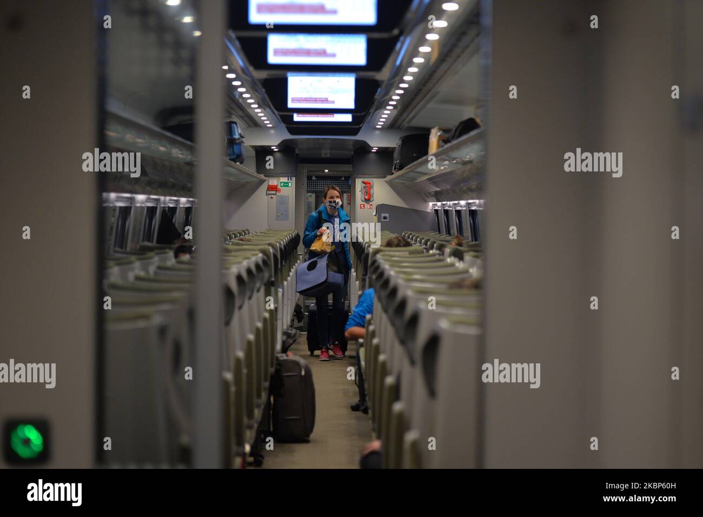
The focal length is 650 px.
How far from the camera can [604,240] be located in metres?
2.14

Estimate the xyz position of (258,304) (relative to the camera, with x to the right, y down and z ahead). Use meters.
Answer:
(-0.65, 0.33, 4.58)

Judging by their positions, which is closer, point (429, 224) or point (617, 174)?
point (617, 174)

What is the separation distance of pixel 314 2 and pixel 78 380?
1741 millimetres

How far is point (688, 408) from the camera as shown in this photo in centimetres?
222

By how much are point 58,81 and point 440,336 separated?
4.99 ft

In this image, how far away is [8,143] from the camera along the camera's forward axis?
220 centimetres

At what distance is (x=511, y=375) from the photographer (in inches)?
82.7

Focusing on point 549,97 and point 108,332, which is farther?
point 549,97

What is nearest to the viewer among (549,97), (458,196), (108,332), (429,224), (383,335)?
(108,332)

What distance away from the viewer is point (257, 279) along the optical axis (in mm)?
4438

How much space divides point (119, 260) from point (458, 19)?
11.2ft

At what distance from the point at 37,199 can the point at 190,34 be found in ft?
2.91

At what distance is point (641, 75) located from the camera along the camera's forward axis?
214 cm

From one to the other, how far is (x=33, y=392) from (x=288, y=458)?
2.60 m

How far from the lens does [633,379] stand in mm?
2191

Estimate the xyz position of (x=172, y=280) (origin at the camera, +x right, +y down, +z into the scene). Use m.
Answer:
(-0.51, 0.06, 1.86)

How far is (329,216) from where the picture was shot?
25.6 feet

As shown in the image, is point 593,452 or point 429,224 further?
point 429,224

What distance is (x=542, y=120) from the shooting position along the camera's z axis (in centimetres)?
211

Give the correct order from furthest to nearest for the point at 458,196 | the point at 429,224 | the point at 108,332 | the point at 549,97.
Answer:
the point at 429,224, the point at 458,196, the point at 549,97, the point at 108,332

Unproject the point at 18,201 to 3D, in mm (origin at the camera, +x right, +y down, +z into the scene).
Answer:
(-1129, -193, 2203)

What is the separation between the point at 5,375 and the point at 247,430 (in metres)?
1.73
